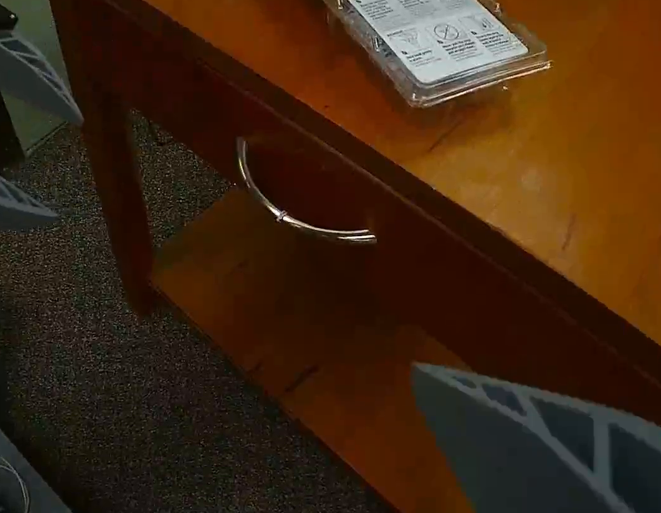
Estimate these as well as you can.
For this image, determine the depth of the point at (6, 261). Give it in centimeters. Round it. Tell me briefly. Close to 91 cm.
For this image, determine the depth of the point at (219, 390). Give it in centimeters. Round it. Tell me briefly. Close to 86 cm.
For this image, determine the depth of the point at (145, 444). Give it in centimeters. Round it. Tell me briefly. Close to 81 cm.
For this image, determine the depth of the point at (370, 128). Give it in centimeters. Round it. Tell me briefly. Close to 32 cm.
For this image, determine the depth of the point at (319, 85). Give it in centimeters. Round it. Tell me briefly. Close to 34 cm.
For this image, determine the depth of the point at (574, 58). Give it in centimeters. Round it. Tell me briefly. Close to 38 cm.
